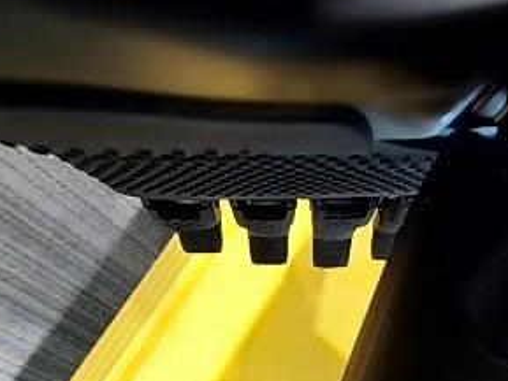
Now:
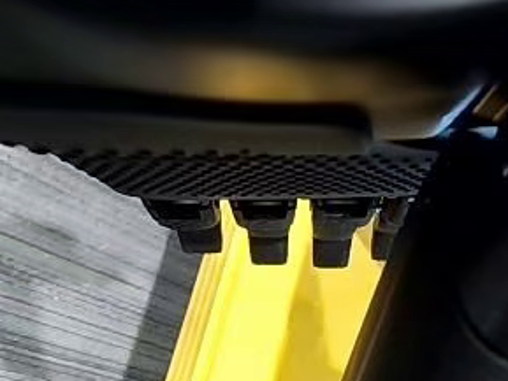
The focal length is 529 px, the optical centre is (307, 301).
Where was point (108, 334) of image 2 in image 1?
[95, 215]
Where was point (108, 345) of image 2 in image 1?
[92, 226]
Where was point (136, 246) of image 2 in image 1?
hidden
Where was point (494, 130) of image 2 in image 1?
on the gripper
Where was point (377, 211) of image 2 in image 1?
on the gripper
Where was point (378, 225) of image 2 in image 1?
on the gripper
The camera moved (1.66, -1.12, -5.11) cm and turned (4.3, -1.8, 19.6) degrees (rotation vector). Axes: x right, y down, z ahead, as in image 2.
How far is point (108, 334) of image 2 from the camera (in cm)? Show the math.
Match in image 1: (95, 215)
Lens distortion: small
With the camera's turn undone = (95, 215) rotated by (-4.3, 1.8, -19.6) degrees = (105, 327)
Parallax in y = 327 - 334 = -7 px, too small to triangulate
Estimated depth ≈ 64.3 cm
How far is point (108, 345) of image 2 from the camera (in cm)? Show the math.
Match in image 1: (92, 226)
Lens distortion: small
With the camera's turn undone = (92, 226) rotated by (-4.3, 1.8, -19.6) degrees = (106, 338)
Parallax in y = 338 - 345 = -7 px, too small to triangulate
Estimated depth ≈ 64.2 cm
